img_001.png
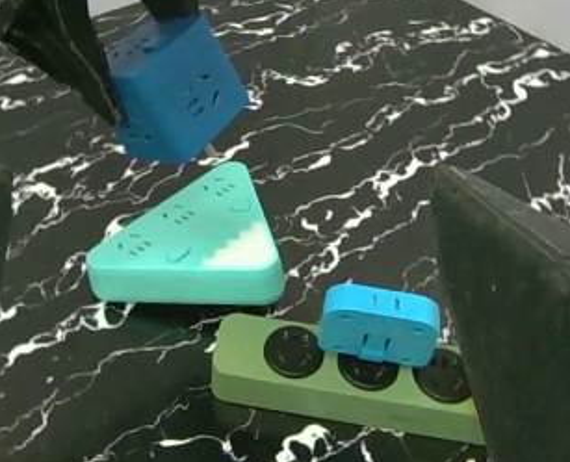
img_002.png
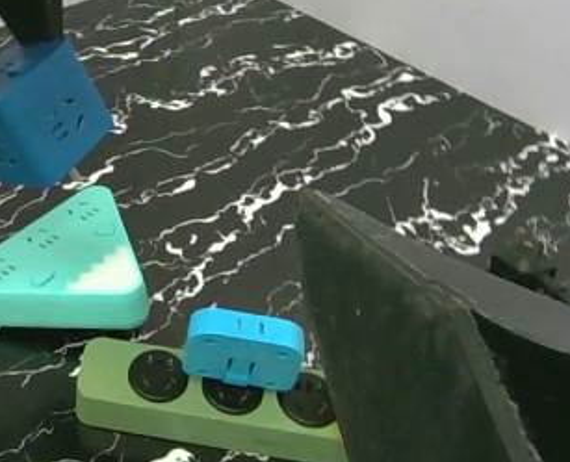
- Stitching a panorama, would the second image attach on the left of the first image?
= no
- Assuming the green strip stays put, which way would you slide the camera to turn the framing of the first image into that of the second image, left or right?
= right
